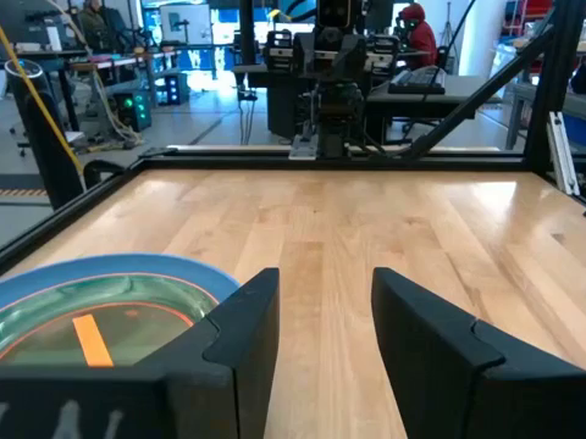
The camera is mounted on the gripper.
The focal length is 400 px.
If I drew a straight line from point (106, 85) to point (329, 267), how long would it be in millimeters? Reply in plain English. distance from point (106, 85) to point (329, 267) is roughly 4540 millimetres
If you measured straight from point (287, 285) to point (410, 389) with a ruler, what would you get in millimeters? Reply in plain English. A string stretched from point (287, 285) to point (410, 389) would measure 319 millimetres.
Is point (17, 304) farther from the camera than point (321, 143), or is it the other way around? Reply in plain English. Comparing how far point (17, 304) and point (321, 143) are from the camera, the farther is point (321, 143).
